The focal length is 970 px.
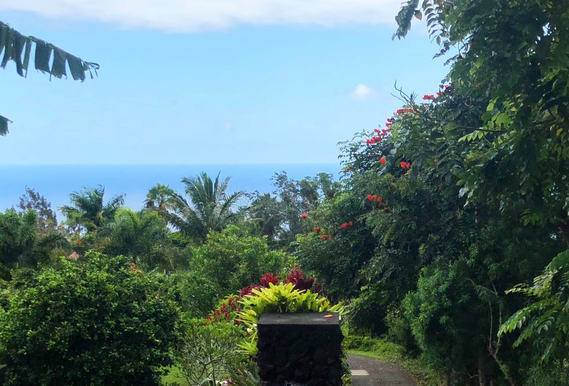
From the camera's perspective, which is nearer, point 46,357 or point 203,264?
point 46,357

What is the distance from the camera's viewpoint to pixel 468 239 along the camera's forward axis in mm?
15585

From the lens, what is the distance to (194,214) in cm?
4688

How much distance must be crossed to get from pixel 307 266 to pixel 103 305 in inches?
170

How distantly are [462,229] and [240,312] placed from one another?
13.2 feet

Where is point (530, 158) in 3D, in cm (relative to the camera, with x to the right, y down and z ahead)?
(247, -35, 980)

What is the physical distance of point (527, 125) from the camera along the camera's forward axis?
9.40m

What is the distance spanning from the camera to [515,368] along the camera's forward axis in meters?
16.0

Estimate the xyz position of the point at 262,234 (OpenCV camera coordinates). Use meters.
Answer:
(-1.11, 2.08, 48.56)

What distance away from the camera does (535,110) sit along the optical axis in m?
9.43

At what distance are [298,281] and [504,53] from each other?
5.52 metres

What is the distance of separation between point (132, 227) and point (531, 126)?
30743 millimetres

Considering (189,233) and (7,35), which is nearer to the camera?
(7,35)

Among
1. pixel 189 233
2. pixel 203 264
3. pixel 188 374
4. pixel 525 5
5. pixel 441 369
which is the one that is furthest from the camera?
pixel 189 233

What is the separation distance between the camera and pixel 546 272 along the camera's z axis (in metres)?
9.76

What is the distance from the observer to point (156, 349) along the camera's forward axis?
20.3m

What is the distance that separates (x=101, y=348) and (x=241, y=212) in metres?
32.1

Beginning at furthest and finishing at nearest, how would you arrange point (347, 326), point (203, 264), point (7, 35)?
point (203, 264) > point (347, 326) > point (7, 35)

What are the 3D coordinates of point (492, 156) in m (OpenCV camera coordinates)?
(2.15, -0.38, 10.10)

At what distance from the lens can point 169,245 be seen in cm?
4195

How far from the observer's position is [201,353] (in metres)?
21.0

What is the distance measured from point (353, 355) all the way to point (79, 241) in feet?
42.1
